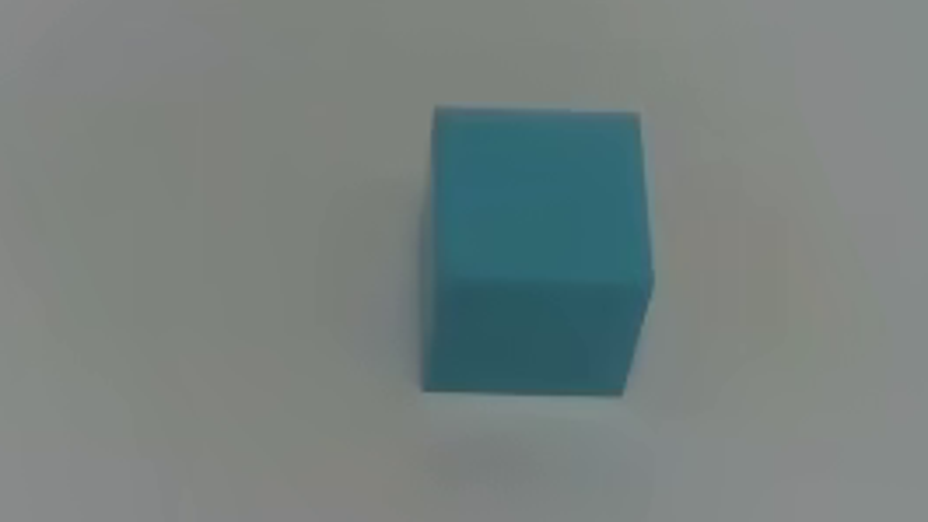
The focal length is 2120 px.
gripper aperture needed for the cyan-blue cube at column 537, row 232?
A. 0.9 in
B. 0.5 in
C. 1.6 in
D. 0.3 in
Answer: C.
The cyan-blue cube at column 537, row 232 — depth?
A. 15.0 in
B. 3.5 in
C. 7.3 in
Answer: A.
